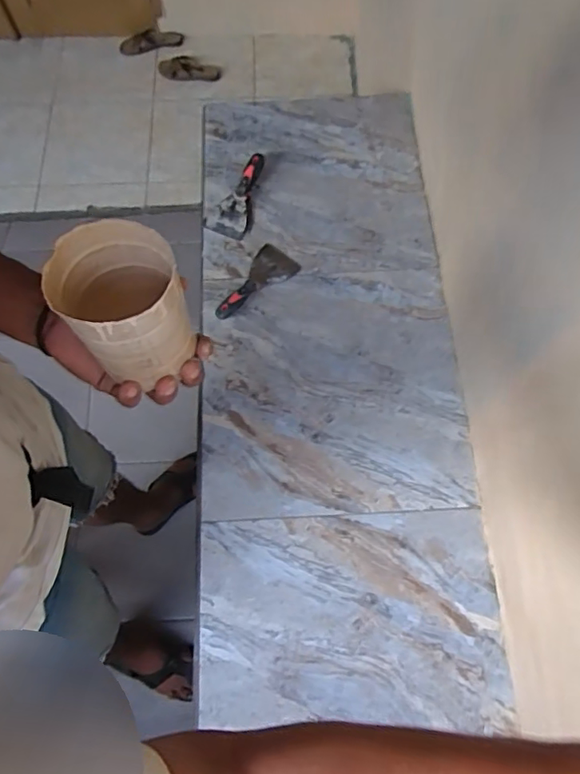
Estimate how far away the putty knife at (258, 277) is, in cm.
113.1
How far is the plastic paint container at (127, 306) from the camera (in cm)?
41.9
